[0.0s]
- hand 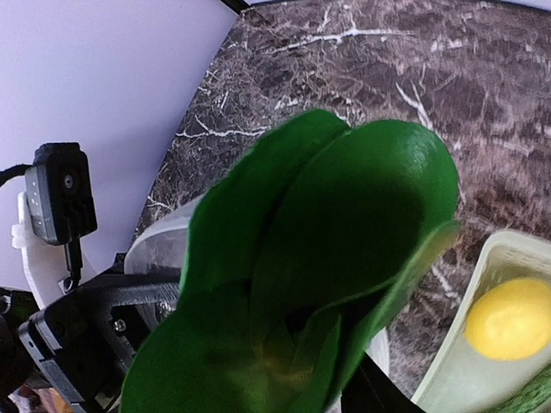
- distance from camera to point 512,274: 20cm.
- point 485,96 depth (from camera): 25cm.
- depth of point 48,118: 47cm.
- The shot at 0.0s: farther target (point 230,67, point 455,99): Point 230,67.
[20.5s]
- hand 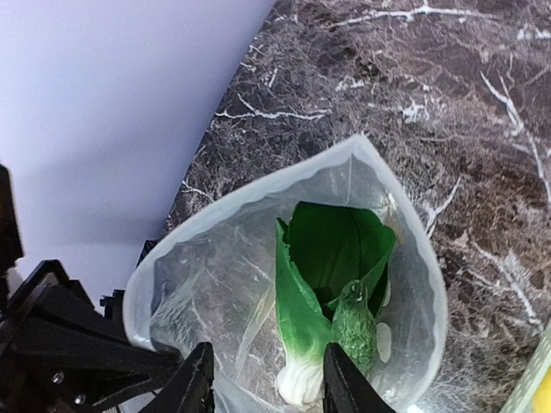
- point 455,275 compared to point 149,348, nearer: Point 149,348.
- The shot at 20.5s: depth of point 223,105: 57cm.
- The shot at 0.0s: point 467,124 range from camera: 26cm.
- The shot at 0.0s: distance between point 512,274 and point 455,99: 20cm.
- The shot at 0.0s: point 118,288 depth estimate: 12cm.
